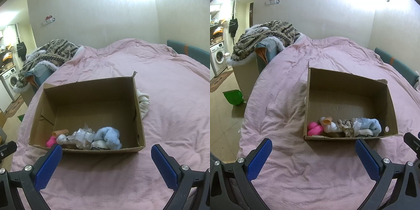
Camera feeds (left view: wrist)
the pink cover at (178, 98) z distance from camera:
39.1 centimeters.
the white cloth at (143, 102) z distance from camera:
35.9 centimeters.
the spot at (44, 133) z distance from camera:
28.8 centimeters.
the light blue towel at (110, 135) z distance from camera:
22.8 centimeters.
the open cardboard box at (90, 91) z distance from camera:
32.3 centimeters.
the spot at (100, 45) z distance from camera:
151.4 centimeters.
